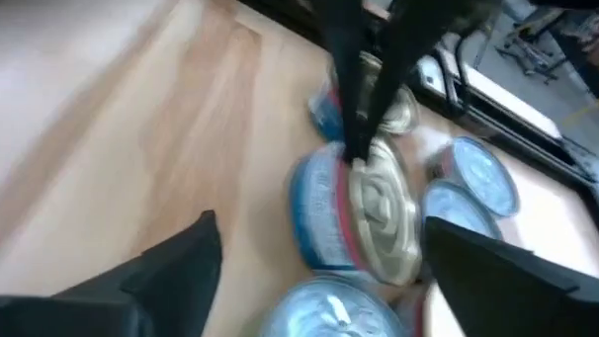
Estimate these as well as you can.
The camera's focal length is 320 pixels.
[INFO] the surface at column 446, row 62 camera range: 0.42m.
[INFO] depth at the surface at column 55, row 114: 0.17m.
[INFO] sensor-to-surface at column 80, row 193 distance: 0.16m.
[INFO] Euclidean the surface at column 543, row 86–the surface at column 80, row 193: 5.28m.
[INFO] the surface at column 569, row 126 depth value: 3.76m.
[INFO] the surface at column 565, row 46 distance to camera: 4.38m.
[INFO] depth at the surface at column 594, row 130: 4.17m.
